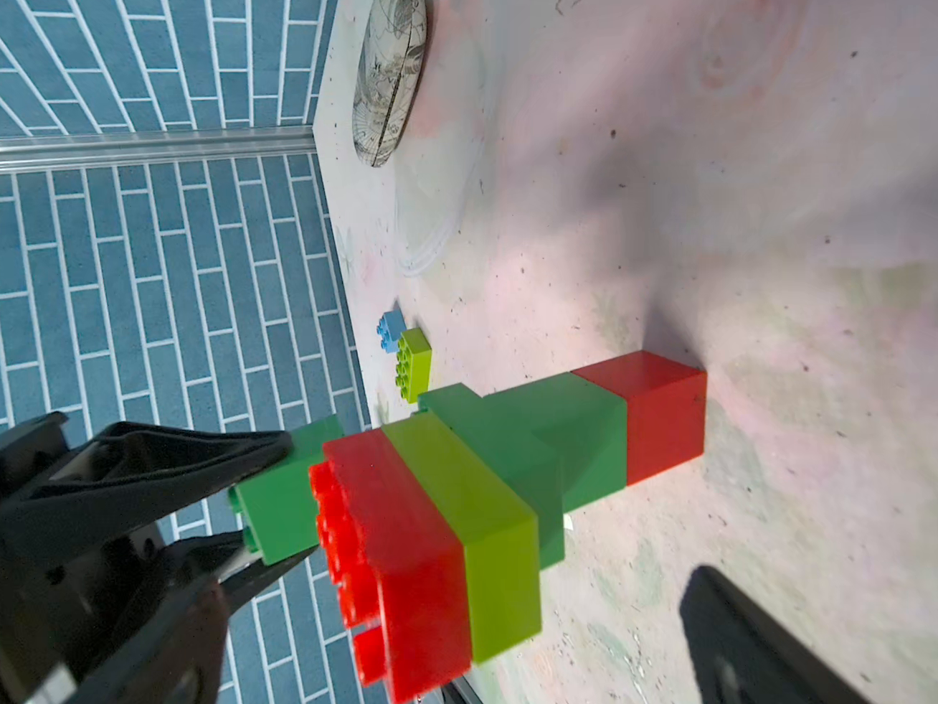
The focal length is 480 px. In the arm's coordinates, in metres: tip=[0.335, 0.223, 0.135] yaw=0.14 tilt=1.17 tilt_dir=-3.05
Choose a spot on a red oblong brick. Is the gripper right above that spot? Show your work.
Red oblong brick: pixel (397, 553)
Spot straight below the gripper: (846, 429)
Offset right in the picture ≈ -0.014 m
Offset up in the picture ≈ -0.003 m
Picture right, in the arm's axes = (cos(yaw), sin(yaw)) = (cos(0.14), sin(0.14)) = (0.990, 0.140)
Picture up, in the arm's axes = (-sin(yaw), cos(yaw)) = (-0.140, 0.990)
Move = offset right × picture right + offset up × picture up = -0.014 × (0.990, 0.140) + (-0.003) × (-0.140, 0.990) = (-0.013, -0.005) m
Target = tip + move = (0.335, 0.223) + (-0.013, -0.005) = (0.322, 0.218) m
Length of the move = √((-0.013)² + (-0.005)²) = 0.014 m
Lined up (within 0.02 m)? 0.014 < 0.02, so yes
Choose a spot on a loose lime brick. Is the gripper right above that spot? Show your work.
Loose lime brick: pixel (414, 363)
Spot straight below the gripper: (846, 429)
Offset right in the picture ≈ -0.318 m
Offset up in the picture ≈ -0.142 m (measured in the arm's xy plane; from this camera angle, the point appears above the landing spot)
Picture right, in the arm's axes = (cos(yaw), sin(yaw)) = (cos(0.14), sin(0.14)) = (0.990, 0.140)
Picture up, in the arm's axes = (-sin(yaw), cos(yaw)) = (-0.140, 0.990)
Move = offset right × picture right + offset up × picture up = -0.318 × (0.990, 0.140) + (-0.142) × (-0.140, 0.990) = (-0.295, -0.185) m
Target = tip + move = (0.335, 0.223) + (-0.295, -0.185) = (0.040, 0.038) m
Length of the move = √((-0.295)² + (-0.185)²) = 0.348 m
Lined up (within 0.02 m)? 0.348 ≥ 0.02, so no
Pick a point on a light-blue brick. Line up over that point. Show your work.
Light-blue brick: pixel (390, 329)
Spot straight below the gripper: (846, 429)
Offset right in the picture ≈ -0.389 m
Offset up in the picture ≈ -0.140 m (measured in the arm's xy plane; from this camera angle, the point appears above the landing spot)
Picture right, in the arm's axes = (cos(yaw), sin(yaw)) = (cos(0.14), sin(0.14)) = (0.990, 0.140)
Picture up, in the arm's axes = (-sin(yaw), cos(yaw)) = (-0.140, 0.990)
Move = offset right × picture right + offset up × picture up = -0.389 × (0.990, 0.140) + (-0.140) × (-0.140, 0.990) = (-0.366, -0.193) m
Target = tip + move = (0.335, 0.223) + (-0.366, -0.193) = (-0.031, 0.030) m
Length of the move = √((-0.366)² + (-0.193)²) = 0.414 m
Already lined up (within 0.02 m)? 0.414 ≥ 0.02, so no
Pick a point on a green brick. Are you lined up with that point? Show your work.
Green brick: pixel (279, 508)
Spot straight below the gripper: (846, 429)
Offset right in the picture ≈ -0.080 m
Offset up in the picture ≈ -0.042 m
Picture right, in the arm's axes = (cos(yaw), sin(yaw)) = (cos(0.14), sin(0.14)) = (0.990, 0.140)
Picture up, in the arm's axes = (-sin(yaw), cos(yaw)) = (-0.140, 0.990)
Move = offset right × picture right + offset up × picture up = -0.080 × (0.990, 0.140) + (-0.042) × (-0.140, 0.990) = (-0.073, -0.053) m
Target = tip + move = (0.335, 0.223) + (-0.073, -0.053) = (0.262, 0.170) m
Length of the move = √((-0.073)² + (-0.053)²) = 0.090 m
Lined up (within 0.02 m)? 0.090 ≥ 0.02, so no
